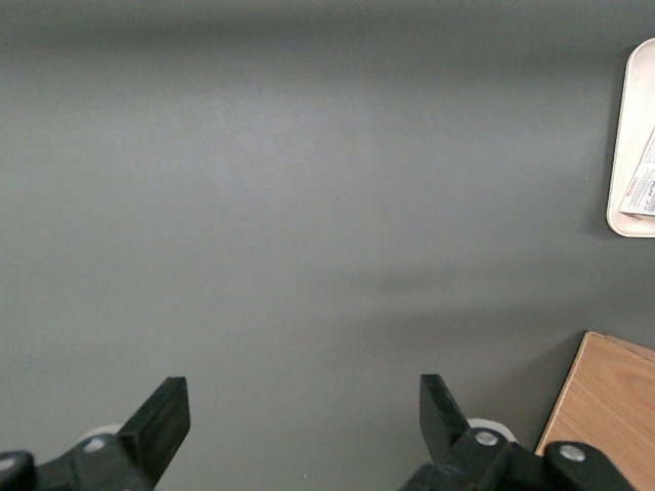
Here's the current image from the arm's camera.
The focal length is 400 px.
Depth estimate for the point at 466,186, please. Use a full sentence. The estimated depth of the point at 466,186 from the camera is 54.8 cm.
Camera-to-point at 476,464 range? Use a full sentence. The depth at the point at 476,464 is 8.6 cm.
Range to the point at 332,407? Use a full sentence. From where the picture was taken, the point at 332,407 is about 60.8 cm away.
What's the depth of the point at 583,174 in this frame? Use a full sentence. The point at 583,174 lies at roughly 54.5 cm from the camera.
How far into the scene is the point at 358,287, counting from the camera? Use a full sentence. Relative to the camera, the point at 358,287 sits at a depth of 57.3 cm.
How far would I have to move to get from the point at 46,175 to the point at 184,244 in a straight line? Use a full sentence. Measured point to point, the point at 46,175 and the point at 184,244 are 20.9 cm apart.
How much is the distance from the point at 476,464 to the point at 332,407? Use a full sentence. Measured point to point, the point at 476,464 and the point at 332,407 are 55.8 cm apart.
